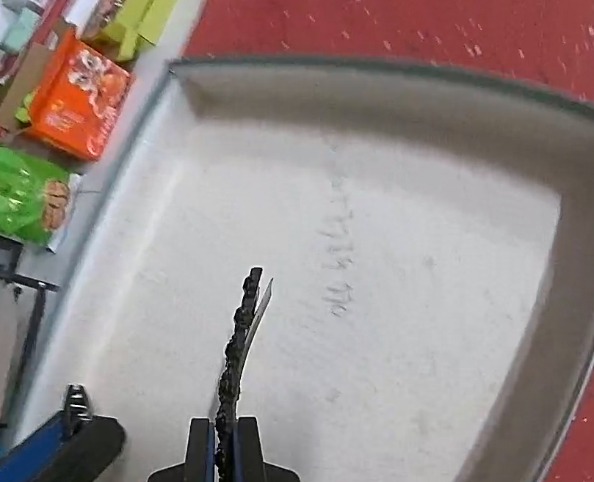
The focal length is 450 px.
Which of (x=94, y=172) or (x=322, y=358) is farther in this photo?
(x=94, y=172)

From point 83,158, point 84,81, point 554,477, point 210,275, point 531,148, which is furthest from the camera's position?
point 83,158

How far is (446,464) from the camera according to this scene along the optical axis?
125 millimetres

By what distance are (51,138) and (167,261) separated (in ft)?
3.958

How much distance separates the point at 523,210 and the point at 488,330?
0.043 meters

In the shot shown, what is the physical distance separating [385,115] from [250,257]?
0.266 feet

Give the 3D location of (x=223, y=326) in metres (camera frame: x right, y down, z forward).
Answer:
(-0.030, 0.035, 0.183)

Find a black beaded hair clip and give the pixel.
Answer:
(236, 348)

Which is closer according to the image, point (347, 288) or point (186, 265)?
point (347, 288)

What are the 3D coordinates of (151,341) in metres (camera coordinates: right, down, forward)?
(-0.068, 0.046, 0.199)

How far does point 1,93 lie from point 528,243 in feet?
5.144

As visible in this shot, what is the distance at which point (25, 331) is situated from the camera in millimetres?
844

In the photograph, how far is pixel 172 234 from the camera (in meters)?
0.216

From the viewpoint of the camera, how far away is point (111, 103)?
1309 millimetres

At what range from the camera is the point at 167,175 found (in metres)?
0.229

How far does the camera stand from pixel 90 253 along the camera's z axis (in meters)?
0.205

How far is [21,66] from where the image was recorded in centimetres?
117.9

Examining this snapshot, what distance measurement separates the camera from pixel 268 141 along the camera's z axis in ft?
0.676
